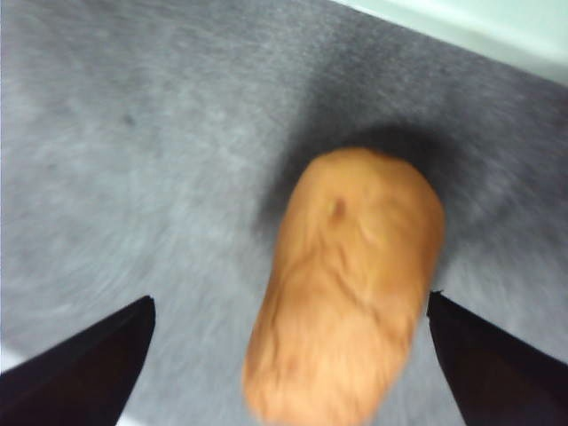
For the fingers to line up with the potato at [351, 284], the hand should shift 1.5 cm right.
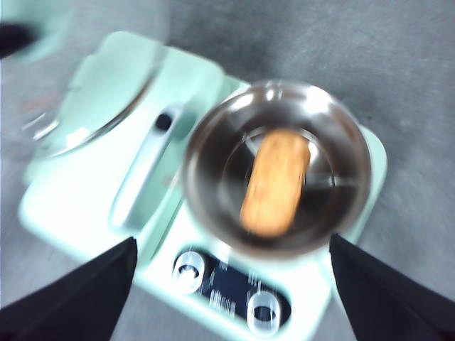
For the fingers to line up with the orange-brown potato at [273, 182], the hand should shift 3.2 cm right.
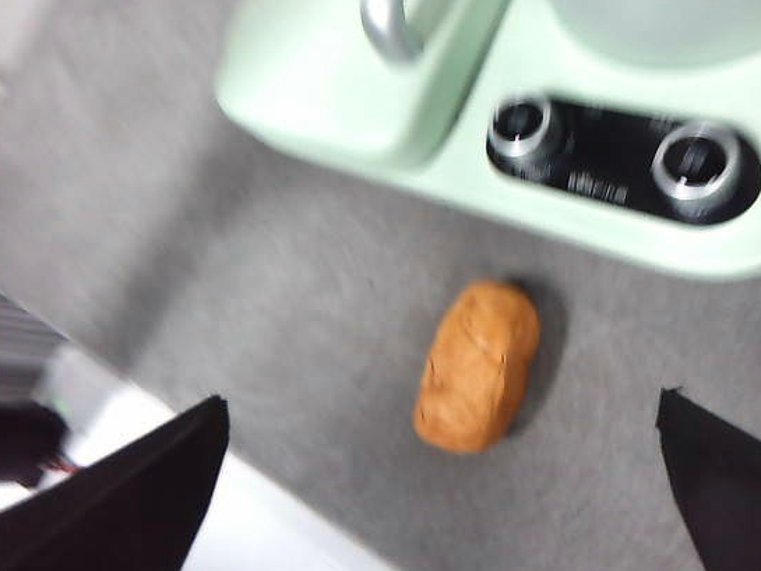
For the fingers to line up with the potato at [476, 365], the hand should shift 1.7 cm right.
